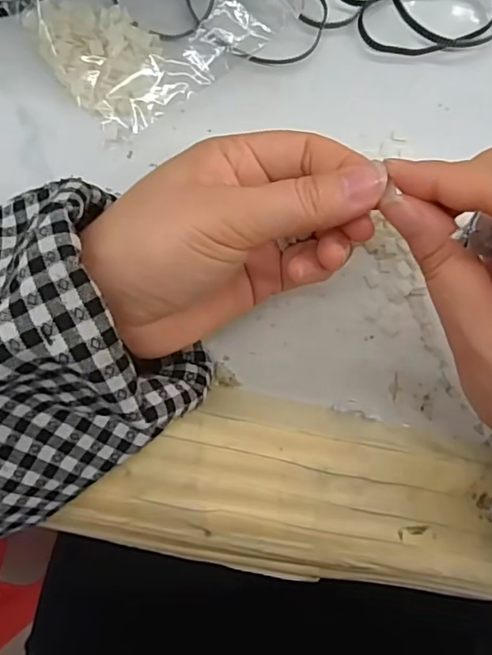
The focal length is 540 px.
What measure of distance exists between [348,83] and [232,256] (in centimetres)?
13.6

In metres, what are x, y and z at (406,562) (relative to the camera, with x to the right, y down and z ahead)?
(0.072, 0.104, 0.247)

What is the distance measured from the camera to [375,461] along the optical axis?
9.68 inches

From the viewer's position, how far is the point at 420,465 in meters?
0.249

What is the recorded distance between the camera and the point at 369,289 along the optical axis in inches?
10.00

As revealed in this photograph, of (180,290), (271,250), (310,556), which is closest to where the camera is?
(180,290)

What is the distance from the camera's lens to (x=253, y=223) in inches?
7.01

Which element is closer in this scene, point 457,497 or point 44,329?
point 44,329

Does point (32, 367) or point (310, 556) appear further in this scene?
point (310, 556)

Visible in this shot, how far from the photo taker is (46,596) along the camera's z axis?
0.465m

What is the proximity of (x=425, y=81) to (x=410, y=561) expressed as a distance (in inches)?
9.10

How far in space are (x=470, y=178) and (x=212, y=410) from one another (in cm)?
14.8

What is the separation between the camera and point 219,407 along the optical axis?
249 mm

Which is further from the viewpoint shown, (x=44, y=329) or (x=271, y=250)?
(x=271, y=250)

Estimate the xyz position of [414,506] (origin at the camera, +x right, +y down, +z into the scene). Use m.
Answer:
(0.077, 0.081, 0.249)

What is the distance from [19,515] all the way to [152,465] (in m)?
0.052

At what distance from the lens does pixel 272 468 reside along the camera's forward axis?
24.2cm

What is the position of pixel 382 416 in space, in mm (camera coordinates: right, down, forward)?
(64, 41, 250)

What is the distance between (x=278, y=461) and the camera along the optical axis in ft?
0.796

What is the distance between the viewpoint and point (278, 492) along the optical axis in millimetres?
241

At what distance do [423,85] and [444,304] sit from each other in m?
0.145

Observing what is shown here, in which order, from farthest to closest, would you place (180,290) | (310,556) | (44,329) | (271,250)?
(310,556) → (271,250) → (180,290) → (44,329)
